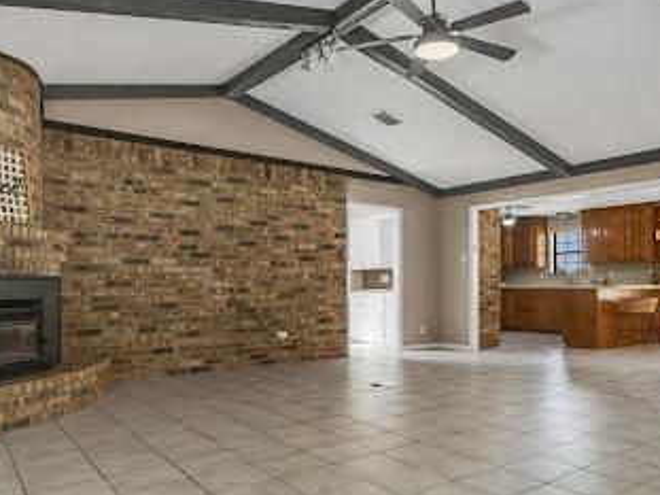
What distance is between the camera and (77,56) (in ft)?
16.4

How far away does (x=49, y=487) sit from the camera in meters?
2.76

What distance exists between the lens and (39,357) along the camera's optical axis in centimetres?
435

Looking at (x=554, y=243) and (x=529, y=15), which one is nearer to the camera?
(x=529, y=15)

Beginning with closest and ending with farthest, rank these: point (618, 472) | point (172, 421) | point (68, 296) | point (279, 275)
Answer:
point (618, 472) → point (172, 421) → point (68, 296) → point (279, 275)

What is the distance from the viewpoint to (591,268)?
10.6 metres

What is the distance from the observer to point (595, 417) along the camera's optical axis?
153 inches

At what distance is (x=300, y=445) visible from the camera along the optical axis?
337 cm

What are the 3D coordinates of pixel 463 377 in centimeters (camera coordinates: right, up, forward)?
(145, -140, 574)

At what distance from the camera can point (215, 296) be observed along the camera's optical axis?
649 centimetres

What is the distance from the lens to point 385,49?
17.1 ft

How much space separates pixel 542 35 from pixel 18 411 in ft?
16.0

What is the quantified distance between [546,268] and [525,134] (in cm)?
577

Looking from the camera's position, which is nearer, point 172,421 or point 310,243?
point 172,421

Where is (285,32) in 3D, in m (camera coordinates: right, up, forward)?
(-0.37, 1.88, 5.21)

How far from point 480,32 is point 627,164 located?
9.33 ft

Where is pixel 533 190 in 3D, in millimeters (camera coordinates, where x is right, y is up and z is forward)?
(2789, 748, 7436)

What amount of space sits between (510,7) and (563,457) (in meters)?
2.80

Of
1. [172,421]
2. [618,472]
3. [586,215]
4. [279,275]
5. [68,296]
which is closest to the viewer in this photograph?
[618,472]

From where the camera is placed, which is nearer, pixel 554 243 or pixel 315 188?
pixel 315 188

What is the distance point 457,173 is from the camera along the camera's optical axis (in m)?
7.92

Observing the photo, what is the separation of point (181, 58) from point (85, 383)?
305cm

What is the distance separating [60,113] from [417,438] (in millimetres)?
4707
